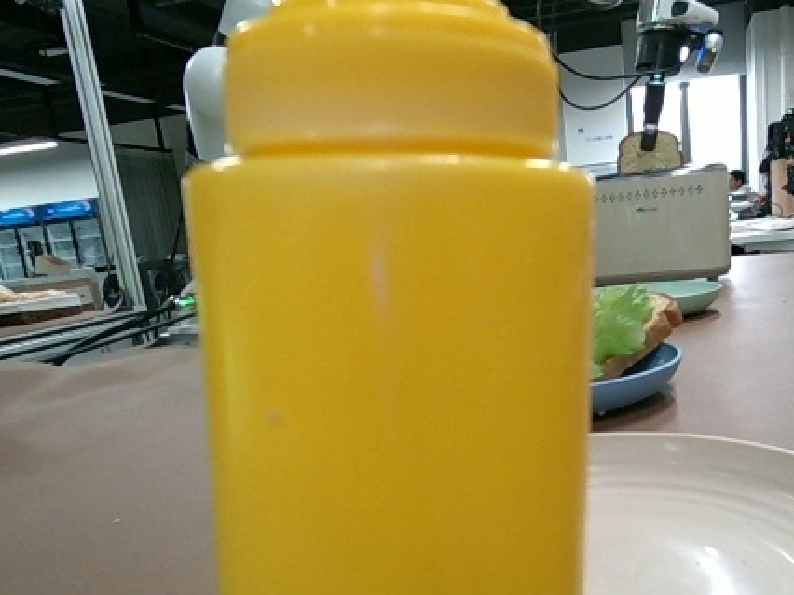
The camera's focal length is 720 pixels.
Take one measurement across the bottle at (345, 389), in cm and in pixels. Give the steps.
True size ≈ 4.3 cm
Edge pixels: (205, 391), (587, 388)
Size in pixels = √((587 - 205)² + (391 - 388)²) = 382 px
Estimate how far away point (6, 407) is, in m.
0.685
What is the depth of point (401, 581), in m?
0.075
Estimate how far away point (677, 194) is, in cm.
112.9
